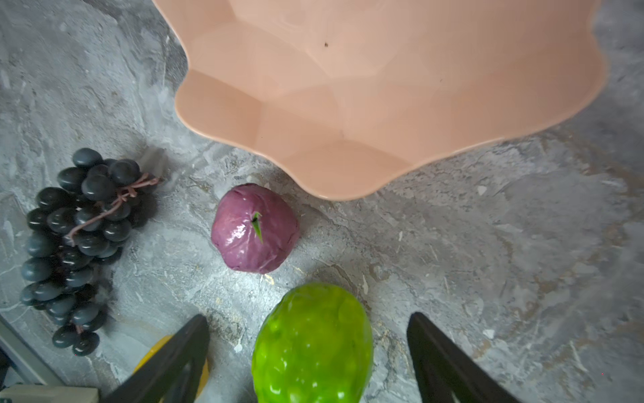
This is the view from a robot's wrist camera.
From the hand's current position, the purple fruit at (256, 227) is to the left.
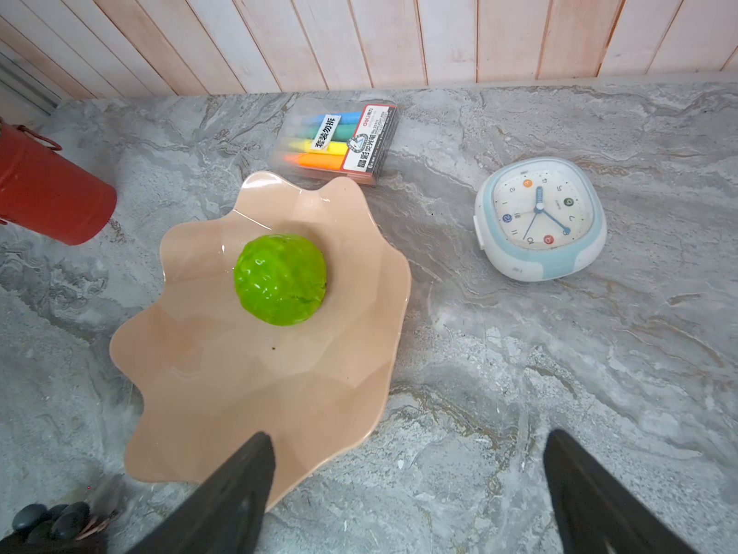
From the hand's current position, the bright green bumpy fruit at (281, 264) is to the left.
